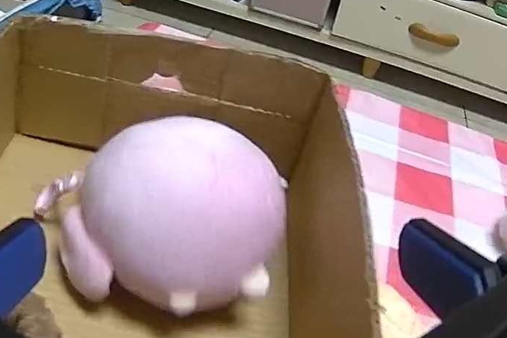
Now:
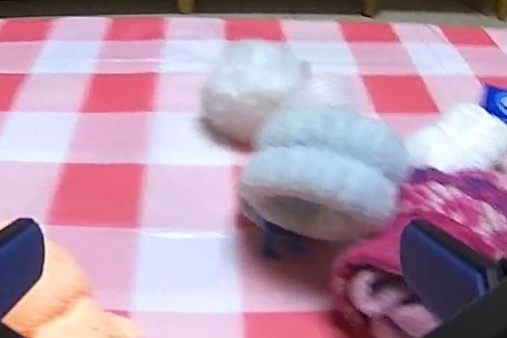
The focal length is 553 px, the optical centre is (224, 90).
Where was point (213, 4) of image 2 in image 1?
[395, 76]
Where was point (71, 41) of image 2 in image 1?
[368, 118]
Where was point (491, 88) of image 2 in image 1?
out of view
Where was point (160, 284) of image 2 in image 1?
out of view
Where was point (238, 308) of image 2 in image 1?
out of view
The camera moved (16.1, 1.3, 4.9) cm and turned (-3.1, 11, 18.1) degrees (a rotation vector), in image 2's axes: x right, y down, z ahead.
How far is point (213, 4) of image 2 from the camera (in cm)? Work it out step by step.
Match in image 1: (395, 76)
Lens distortion: too large to triangulate
Estimated depth: about 143.3 cm
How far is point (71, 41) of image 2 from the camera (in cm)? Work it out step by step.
Match in image 1: (368, 118)
Lens distortion: too large to triangulate
Estimated depth: about 44.8 cm
